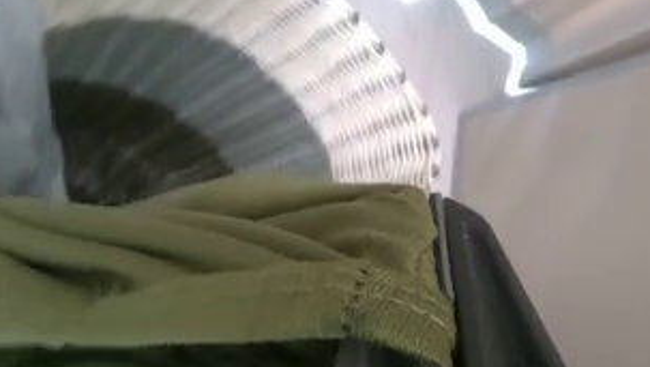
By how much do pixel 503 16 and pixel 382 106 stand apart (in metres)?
0.969

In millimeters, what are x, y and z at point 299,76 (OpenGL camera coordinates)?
(-27, 115, -768)

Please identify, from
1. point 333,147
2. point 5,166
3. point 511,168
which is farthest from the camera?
point 511,168

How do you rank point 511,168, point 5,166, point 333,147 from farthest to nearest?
point 511,168, point 333,147, point 5,166

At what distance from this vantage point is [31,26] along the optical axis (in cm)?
49.1

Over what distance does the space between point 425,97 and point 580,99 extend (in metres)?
0.311

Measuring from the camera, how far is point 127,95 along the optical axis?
2.746 feet

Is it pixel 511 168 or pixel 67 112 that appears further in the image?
pixel 511 168

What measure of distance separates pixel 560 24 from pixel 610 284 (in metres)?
0.724

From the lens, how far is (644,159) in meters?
1.154

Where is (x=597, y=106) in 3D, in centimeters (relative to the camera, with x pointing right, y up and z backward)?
(51.0, 14.5, -128.3)

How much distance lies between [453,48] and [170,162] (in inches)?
33.65

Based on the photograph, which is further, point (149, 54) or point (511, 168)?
point (511, 168)

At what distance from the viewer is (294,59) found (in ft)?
2.456

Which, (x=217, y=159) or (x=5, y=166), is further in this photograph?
(x=217, y=159)

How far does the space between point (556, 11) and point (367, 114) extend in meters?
0.968

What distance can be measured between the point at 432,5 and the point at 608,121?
496 mm

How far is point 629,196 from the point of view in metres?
1.141

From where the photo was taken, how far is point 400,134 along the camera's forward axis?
0.759m

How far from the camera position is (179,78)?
2.635 feet

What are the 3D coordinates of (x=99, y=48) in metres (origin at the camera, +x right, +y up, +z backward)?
(-0.226, 0.135, -0.725)

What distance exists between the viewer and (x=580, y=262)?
115.2 centimetres

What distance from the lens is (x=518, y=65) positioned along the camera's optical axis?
1679mm
